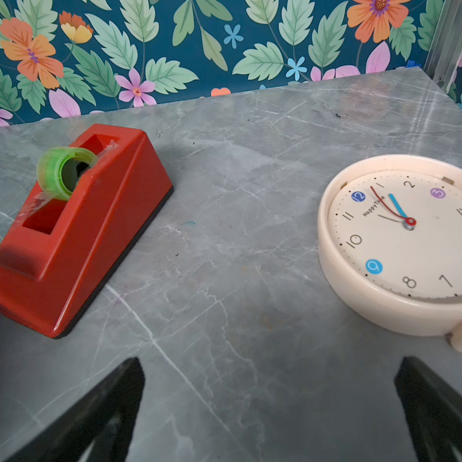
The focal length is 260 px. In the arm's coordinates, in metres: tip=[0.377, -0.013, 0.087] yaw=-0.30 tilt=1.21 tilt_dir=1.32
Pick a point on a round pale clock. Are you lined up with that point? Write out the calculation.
Round pale clock: pixel (427, 248)
Where the gripper would land, going straight down: (281, 408)
Offset right in the picture: about 0.096 m
Offset up in the picture: about 0.072 m
Picture right, in the arm's axes = (cos(yaw), sin(yaw)) = (cos(-0.30), sin(-0.30)) = (0.955, -0.296)
Picture up, in the arm's axes = (-sin(yaw), cos(yaw)) = (0.296, 0.955)
Move = offset right * picture right + offset up * picture up = 0.096 * (0.955, -0.296) + 0.072 * (0.296, 0.955) = (0.113, 0.040) m
Goal = tip + move = (0.377, -0.013) + (0.113, 0.040) = (0.490, 0.027) m
Length of the move = sqrt(0.113^2 + 0.040^2) = 0.120 m
Lined up (within 0.02 m)? 0.120 >= 0.02, so no
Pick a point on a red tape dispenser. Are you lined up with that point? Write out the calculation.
Red tape dispenser: pixel (66, 243)
Where the gripper would land, going straight down: (281, 408)
Offset right in the picture: about -0.139 m
Offset up in the picture: about 0.083 m
Picture right, in the arm's axes = (cos(yaw), sin(yaw)) = (cos(-0.30), sin(-0.30)) = (0.955, -0.296)
Picture up, in the arm's axes = (-sin(yaw), cos(yaw)) = (0.296, 0.955)
Move = offset right * picture right + offset up * picture up = -0.139 * (0.955, -0.296) + 0.083 * (0.296, 0.955) = (-0.108, 0.120) m
Goal = tip + move = (0.377, -0.013) + (-0.108, 0.120) = (0.269, 0.107) m
Length of the move = sqrt((-0.108)^2 + 0.120^2) = 0.161 m
Lined up (within 0.02 m)? 0.161 >= 0.02, so no
